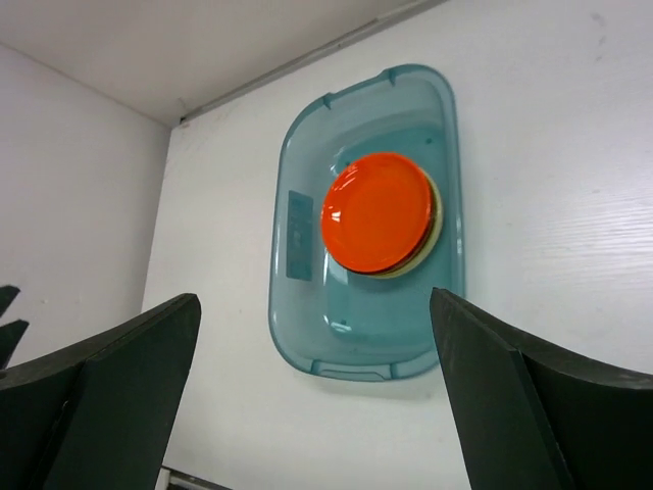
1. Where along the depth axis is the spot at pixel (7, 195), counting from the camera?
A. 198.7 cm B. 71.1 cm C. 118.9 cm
B.
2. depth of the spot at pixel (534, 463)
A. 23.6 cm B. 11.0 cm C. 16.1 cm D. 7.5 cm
D.
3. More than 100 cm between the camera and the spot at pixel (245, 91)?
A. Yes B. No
B.
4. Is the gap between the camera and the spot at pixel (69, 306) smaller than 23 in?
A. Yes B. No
B.
